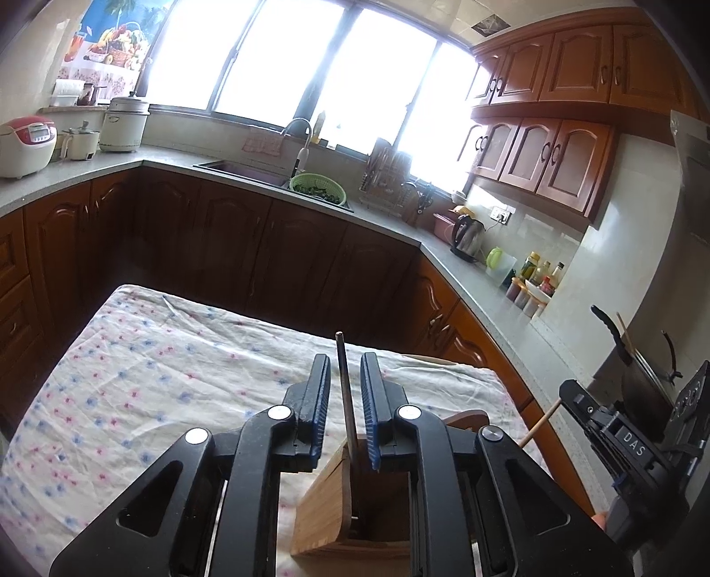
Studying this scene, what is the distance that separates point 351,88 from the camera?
4.866 ft

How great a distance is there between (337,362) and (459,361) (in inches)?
21.98

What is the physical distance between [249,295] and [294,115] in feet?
3.984

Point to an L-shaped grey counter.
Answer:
[502,306]

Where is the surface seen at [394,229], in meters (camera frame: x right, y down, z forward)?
(0.249, -0.294, 1.259)

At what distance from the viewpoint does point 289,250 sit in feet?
4.041

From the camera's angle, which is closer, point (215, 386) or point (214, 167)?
point (215, 386)

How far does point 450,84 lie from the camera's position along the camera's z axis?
58.07 inches

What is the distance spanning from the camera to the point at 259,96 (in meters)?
1.456

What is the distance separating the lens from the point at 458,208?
63.00 inches

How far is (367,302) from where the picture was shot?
1384 mm

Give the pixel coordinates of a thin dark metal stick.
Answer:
(344, 391)

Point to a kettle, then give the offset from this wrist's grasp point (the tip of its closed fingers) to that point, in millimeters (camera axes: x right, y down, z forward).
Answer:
[468, 235], offset (670, -328, 1186)

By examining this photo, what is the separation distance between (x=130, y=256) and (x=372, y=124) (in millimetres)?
1699

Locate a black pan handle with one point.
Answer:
(608,324)

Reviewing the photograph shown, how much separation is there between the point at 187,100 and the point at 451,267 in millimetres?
2020

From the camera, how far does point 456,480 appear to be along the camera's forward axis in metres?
0.050

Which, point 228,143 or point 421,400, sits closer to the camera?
point 421,400

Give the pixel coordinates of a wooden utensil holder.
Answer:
(329, 511)

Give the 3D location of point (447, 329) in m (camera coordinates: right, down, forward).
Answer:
(0.370, 0.134, 0.902)

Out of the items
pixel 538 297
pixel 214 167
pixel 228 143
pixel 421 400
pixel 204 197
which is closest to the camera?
pixel 421 400

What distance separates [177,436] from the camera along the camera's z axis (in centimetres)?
21.5

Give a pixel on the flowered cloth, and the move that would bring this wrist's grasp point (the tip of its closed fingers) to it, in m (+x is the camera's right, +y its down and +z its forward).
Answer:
(155,377), offset (-0.221, 0.068, 0.130)
